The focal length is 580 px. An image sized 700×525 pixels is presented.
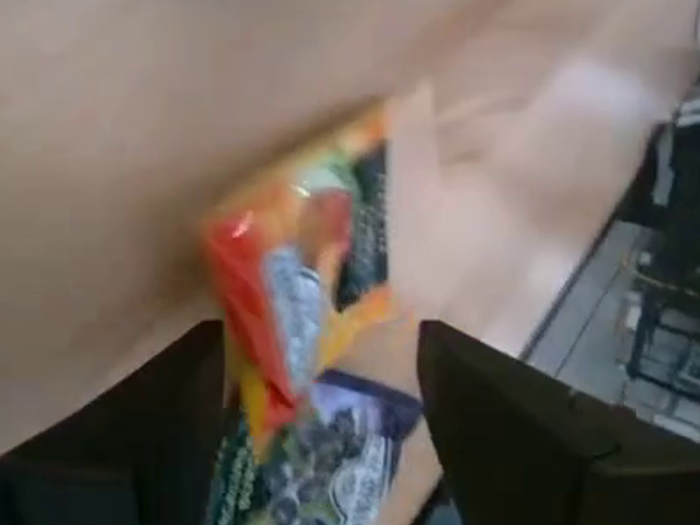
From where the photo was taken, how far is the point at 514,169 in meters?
0.23

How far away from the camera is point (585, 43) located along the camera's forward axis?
0.25 meters

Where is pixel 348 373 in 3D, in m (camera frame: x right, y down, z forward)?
(-0.001, 0.034, 0.178)

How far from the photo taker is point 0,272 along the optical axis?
0.08 meters

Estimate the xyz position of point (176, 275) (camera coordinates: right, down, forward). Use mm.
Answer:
(-34, 3, 110)

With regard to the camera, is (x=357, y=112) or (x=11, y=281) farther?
(x=357, y=112)

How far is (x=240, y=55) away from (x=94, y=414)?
70 mm

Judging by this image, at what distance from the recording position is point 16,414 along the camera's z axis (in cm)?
9.0

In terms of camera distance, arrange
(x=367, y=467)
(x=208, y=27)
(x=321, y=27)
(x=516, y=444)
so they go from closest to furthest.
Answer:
(x=516, y=444), (x=208, y=27), (x=321, y=27), (x=367, y=467)

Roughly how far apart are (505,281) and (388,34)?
0.15 m

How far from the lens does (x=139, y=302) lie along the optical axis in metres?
0.10

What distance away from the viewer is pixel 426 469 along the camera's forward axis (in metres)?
0.26

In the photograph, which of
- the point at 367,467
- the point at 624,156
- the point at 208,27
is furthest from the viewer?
the point at 624,156

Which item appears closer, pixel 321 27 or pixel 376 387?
pixel 321 27

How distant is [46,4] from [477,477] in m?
0.09

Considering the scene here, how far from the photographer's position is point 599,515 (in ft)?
0.20

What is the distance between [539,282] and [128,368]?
0.816ft

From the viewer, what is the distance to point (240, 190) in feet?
0.37

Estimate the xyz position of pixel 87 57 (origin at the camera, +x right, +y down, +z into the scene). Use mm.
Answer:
(-40, -31, 82)

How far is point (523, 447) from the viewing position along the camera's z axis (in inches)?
2.92

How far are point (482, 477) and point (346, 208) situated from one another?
73 millimetres

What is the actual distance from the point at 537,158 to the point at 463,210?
64 millimetres

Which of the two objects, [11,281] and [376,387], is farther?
[376,387]
